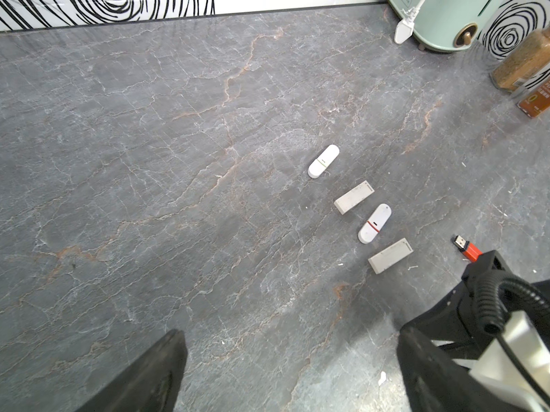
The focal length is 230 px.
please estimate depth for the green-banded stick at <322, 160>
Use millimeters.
296 millimeters.

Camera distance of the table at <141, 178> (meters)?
0.257 meters.

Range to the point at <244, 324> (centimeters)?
21.5 centimeters.

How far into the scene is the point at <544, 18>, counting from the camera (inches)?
18.3 inches.

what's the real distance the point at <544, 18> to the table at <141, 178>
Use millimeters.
836 millimeters.

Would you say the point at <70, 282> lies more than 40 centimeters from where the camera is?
No.

